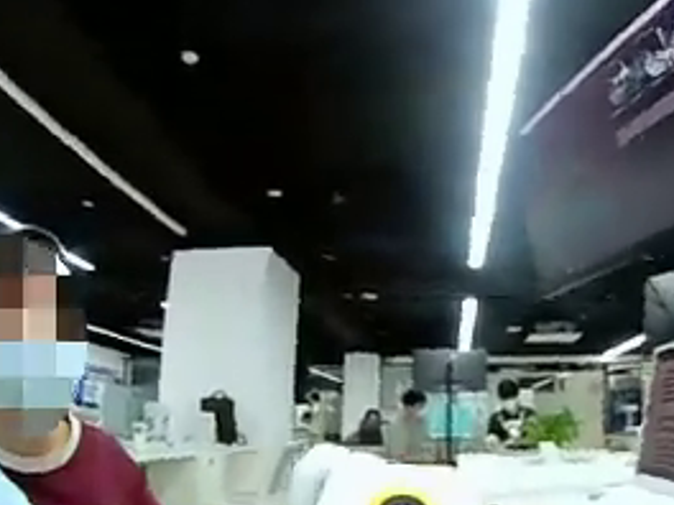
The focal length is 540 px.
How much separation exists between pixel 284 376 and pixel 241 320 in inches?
27.00

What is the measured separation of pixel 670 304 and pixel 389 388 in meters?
3.913

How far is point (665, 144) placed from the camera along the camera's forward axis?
0.623m

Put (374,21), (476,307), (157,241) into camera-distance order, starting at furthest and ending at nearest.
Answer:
1. (476,307)
2. (157,241)
3. (374,21)

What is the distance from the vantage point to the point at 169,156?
3.649m

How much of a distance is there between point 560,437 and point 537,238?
2391 millimetres

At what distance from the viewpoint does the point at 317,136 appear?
11.123ft

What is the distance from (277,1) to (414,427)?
10.654ft

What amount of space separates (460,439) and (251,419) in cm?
167.6

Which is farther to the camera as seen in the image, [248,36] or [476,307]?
[476,307]

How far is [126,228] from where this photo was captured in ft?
15.488

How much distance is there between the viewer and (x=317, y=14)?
2.464m

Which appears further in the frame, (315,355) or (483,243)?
(315,355)

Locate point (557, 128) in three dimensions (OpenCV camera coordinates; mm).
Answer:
(381, -228, 885)

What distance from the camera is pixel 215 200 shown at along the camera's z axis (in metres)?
4.184

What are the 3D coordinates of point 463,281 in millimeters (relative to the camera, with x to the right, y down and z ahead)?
(1253, 291, 5251)

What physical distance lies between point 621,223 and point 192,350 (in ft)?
13.812

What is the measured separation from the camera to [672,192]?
60.9 centimetres

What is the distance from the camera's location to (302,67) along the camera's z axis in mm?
2835

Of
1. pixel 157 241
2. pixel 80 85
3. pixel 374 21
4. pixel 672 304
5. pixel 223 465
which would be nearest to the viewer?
pixel 672 304

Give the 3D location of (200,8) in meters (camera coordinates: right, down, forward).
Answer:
(-0.754, -1.185, 2.449)

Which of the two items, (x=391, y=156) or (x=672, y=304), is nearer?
(x=672, y=304)

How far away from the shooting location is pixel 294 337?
16.757 ft
